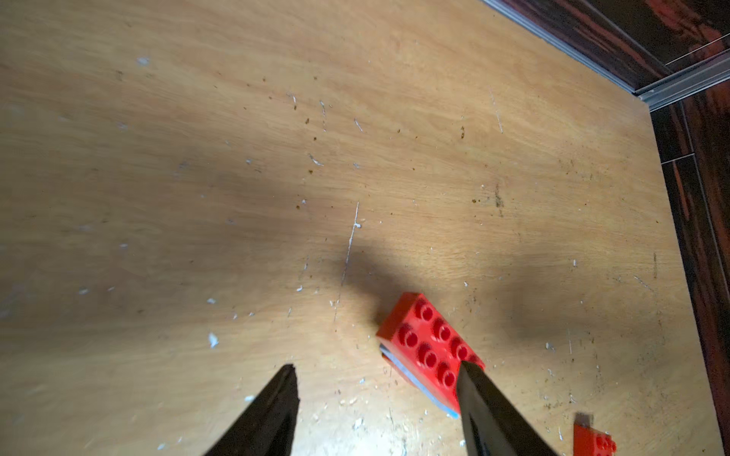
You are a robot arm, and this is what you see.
1. What move do the gripper fingers need, in their own frame, to reach the red toy brick at [594, 439]?
22.2 centimetres to the right, 20.3 centimetres down and 7.8 centimetres forward.
